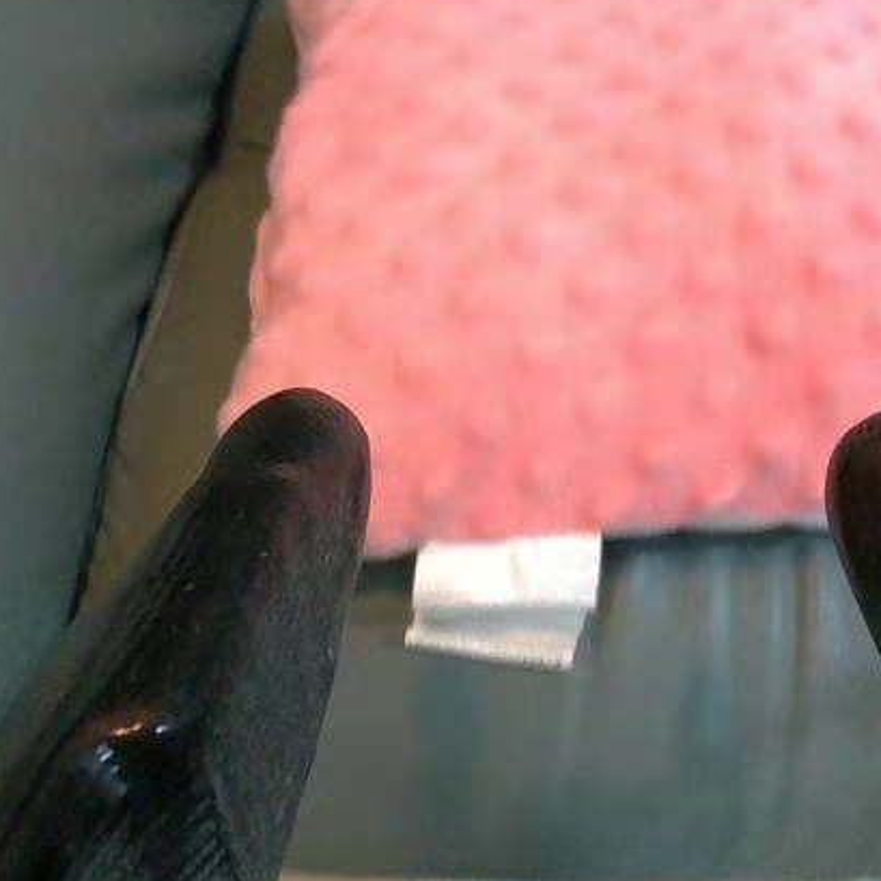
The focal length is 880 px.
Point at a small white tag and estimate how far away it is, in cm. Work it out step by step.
Pixel: (505, 597)
Edges: (412, 585), (594, 604)
Span in pixels = √((594 - 412)² + (604 - 585)²) = 183 px
Real span ≈ 4.5 cm
Distance from the camera = focal length × real span / span in pixels = 880 × 4.5 / 183 = 21.6 cm
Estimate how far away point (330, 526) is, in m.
0.086
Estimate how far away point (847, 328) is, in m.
0.207
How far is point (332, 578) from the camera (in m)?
0.087
